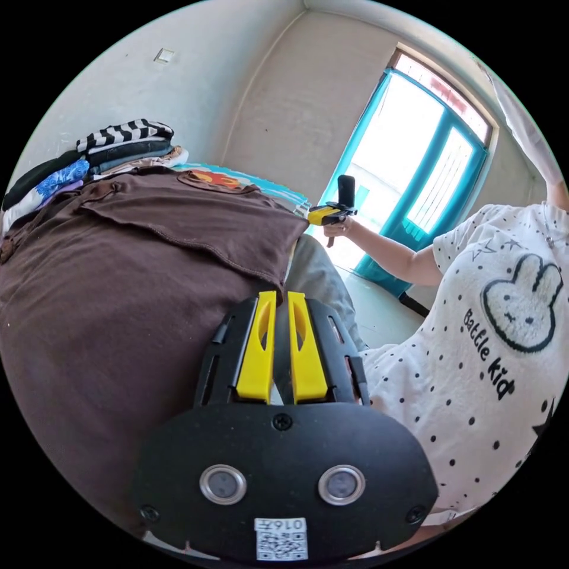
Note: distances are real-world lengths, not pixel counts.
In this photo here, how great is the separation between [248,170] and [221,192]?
4.586ft

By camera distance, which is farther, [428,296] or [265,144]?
[428,296]

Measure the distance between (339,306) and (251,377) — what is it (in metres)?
0.348

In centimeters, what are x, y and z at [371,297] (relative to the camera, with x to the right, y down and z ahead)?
(98.4, 8.3, 179.4)

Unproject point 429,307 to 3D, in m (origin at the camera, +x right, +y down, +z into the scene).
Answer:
(2.084, 0.251, 1.900)

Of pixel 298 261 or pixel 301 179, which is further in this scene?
pixel 301 179

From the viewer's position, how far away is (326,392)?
61mm

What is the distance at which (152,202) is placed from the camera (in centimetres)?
22.7

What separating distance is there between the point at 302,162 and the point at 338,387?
1.747 metres

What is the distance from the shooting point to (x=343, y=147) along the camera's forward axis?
1136 mm

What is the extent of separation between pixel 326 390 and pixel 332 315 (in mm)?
47

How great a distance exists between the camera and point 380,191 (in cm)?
142.7

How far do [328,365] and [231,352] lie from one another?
4.6 cm

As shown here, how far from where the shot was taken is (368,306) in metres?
1.656

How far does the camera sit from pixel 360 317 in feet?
4.848

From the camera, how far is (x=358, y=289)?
1803 millimetres

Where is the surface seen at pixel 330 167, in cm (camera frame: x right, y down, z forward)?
(40.8, -114.0, 128.0)

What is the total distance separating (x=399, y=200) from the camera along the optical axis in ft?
4.398

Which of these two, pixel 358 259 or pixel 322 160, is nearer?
pixel 322 160

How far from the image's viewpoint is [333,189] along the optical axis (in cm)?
144.0

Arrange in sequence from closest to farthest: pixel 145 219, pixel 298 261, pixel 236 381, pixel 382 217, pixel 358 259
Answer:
pixel 236 381, pixel 145 219, pixel 298 261, pixel 382 217, pixel 358 259

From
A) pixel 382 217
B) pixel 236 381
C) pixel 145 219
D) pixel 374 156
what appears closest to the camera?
pixel 236 381

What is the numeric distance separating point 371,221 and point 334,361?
200.4 cm
